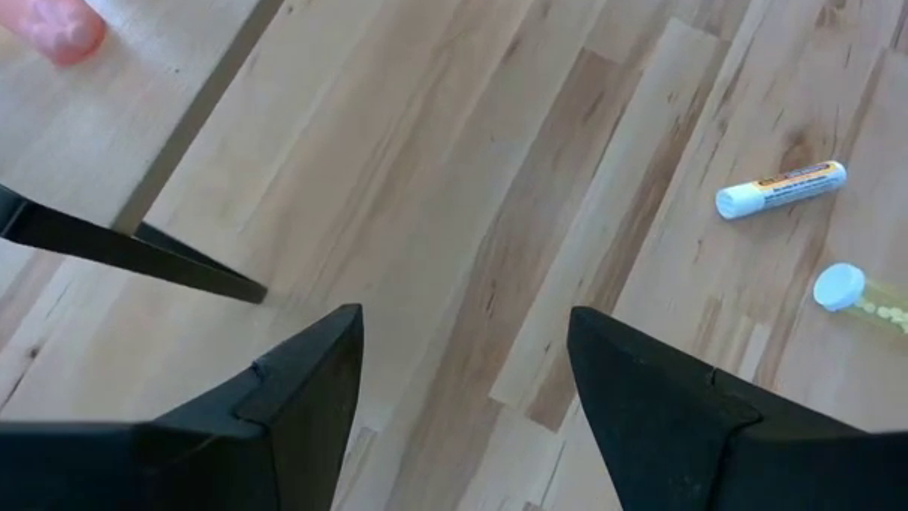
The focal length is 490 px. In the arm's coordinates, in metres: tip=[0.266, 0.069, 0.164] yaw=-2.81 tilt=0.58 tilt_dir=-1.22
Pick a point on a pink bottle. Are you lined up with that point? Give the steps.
Pink bottle: at (30, 0)
Spot straight below the gripper: (454, 348)
Gap right in the image ≈ -0.132 m
Gap up in the image ≈ 0.099 m
Image right, in the arm's axes = (cos(yaw), sin(yaw)) = (cos(-2.81), sin(-2.81)) = (-0.946, -0.326)
Image up, in the arm's axes = (-sin(yaw), cos(yaw)) = (0.326, -0.946)
Move = gap right × image right + gap up × image up = -0.132 × (-0.946, -0.326) + 0.099 × (0.326, -0.946) = (0.157, -0.051) m
Goal = tip + move = (0.266, 0.069) + (0.157, -0.051) = (0.423, 0.018) m
Distance to move = √(0.157² + (-0.051)²) = 0.165 m
Lined up (within 0.02 m)? 0.165 ≥ 0.02, so no
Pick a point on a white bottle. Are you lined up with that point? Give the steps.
White bottle: at (746, 198)
Spot straight below the gripper: (454, 348)
Gap right in the image ≈ 0.171 m
Gap up in the image ≈ 0.085 m
Image right, in the arm's axes = (cos(yaw), sin(yaw)) = (cos(-2.81), sin(-2.81)) = (-0.946, -0.326)
Image up, in the arm's axes = (-sin(yaw), cos(yaw)) = (0.326, -0.946)
Move = gap right × image right + gap up × image up = 0.171 × (-0.946, -0.326) + 0.085 × (0.326, -0.946) = (-0.134, -0.136) m
Goal = tip + move = (0.266, 0.069) + (-0.134, -0.136) = (0.132, -0.067) m
Distance to move = √((-0.134)² + (-0.136)²) = 0.191 m
Lined up (within 0.02 m)? 0.191 ≥ 0.02, so no
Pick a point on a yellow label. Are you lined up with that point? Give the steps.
Yellow label: at (823, 168)
Spot straight below the gripper: (454, 348)
Gap right in the image ≈ 0.218 m
Gap up in the image ≈ 0.103 m
Image right, in the arm's axes = (cos(yaw), sin(yaw)) = (cos(-2.81), sin(-2.81)) = (-0.946, -0.326)
Image up, in the arm's axes = (-sin(yaw), cos(yaw)) = (0.326, -0.946)
Move = gap right × image right + gap up × image up = 0.218 × (-0.946, -0.326) + 0.103 × (0.326, -0.946) = (-0.173, -0.169) m
Goal = tip + move = (0.266, 0.069) + (-0.173, -0.169) = (0.093, -0.100) m
Distance to move = √((-0.173)² + (-0.169)²) = 0.242 m
Lined up (within 0.02 m)? 0.242 ≥ 0.02, so no
